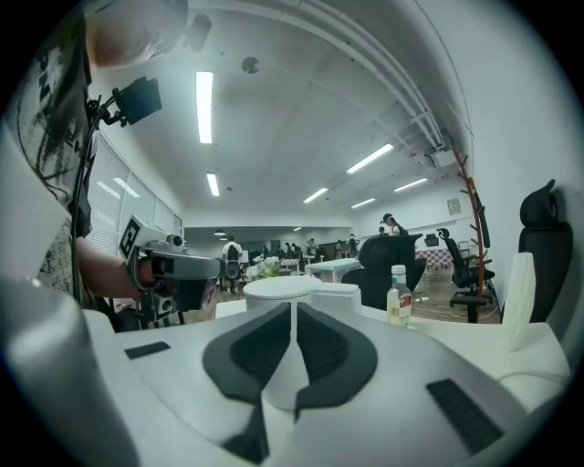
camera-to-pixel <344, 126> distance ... 8 ft
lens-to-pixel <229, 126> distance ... 8 ft
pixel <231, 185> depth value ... 15 ft
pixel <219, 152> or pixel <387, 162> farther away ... pixel <387, 162>
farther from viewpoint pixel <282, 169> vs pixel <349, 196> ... pixel <349, 196>
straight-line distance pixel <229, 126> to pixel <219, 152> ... 3 ft
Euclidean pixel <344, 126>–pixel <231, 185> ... 13 ft
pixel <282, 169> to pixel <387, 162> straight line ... 11 ft
